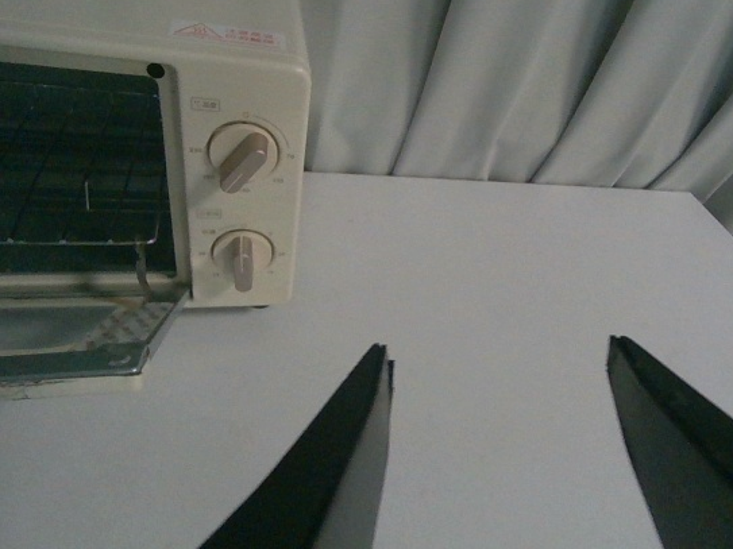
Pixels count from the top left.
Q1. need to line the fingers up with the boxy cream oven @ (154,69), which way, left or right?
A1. left

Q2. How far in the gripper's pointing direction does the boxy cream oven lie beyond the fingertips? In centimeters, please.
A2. 18.1

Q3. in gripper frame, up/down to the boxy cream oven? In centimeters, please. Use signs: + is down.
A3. -1.0

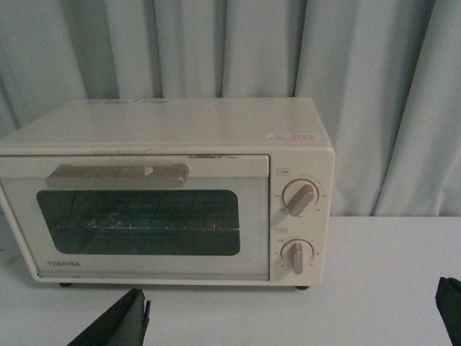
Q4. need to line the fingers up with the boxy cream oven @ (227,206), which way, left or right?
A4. left

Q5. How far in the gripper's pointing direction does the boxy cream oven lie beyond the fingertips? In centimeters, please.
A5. 26.6

